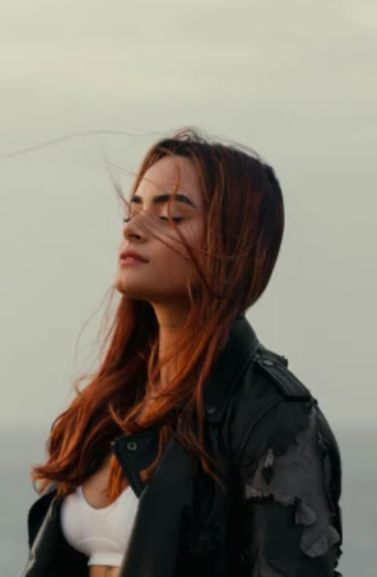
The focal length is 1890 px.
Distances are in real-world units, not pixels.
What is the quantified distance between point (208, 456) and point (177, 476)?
54 mm

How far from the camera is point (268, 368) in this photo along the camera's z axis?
2.86 metres

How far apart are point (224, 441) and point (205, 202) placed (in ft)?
1.27

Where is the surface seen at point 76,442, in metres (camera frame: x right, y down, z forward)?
(-0.18, 0.24, 2.97)

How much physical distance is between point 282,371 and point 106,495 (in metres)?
0.33

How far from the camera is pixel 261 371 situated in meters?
2.86

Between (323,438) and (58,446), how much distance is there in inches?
18.7

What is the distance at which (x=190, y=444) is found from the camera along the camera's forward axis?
9.14 feet

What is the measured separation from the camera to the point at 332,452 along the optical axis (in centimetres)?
284

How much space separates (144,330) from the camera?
3136mm

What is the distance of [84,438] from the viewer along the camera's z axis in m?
2.98

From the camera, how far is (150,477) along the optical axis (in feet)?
9.12

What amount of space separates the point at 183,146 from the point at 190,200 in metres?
0.10

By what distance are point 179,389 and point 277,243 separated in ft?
0.94

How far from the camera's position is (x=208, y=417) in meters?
2.82

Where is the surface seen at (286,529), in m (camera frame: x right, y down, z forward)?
(0.14, 0.34, 2.69)

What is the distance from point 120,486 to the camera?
9.43 feet

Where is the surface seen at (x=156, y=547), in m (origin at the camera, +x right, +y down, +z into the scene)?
(-0.05, 0.37, 2.72)
